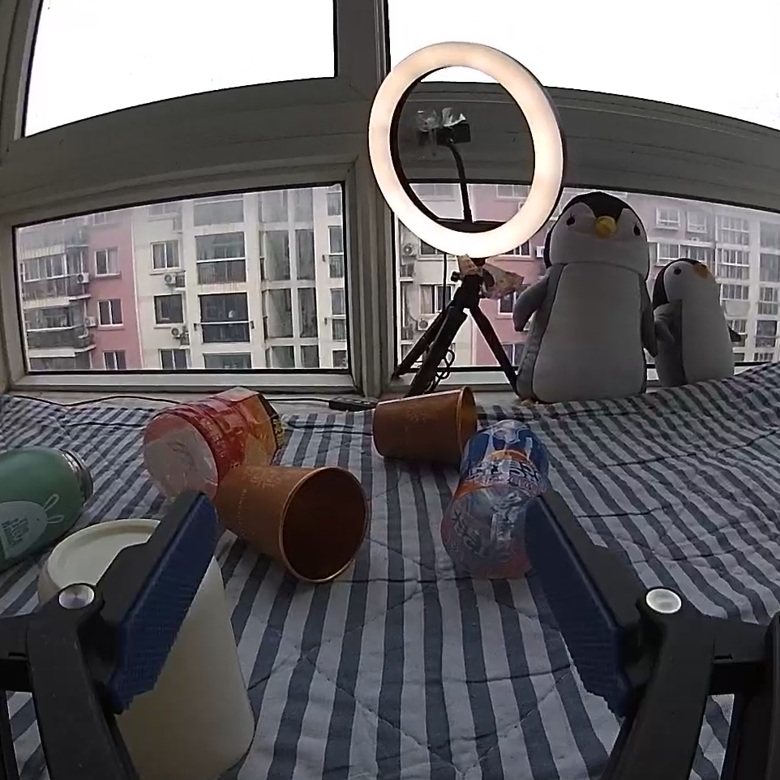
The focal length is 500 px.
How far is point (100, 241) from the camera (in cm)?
73.3
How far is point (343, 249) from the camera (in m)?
0.71
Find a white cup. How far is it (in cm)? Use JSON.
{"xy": [187, 729], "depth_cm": 13.3}
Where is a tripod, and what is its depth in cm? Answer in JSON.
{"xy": [448, 326], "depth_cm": 59.5}
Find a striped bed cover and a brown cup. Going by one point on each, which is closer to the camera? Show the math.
Striped bed cover: pixel (426, 714), depth ≈ 17.7 cm
Brown cup: pixel (305, 516), depth ≈ 32.7 cm
Comparison: 17.7 < 32.7
Closer: striped bed cover
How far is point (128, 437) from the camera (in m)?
0.52
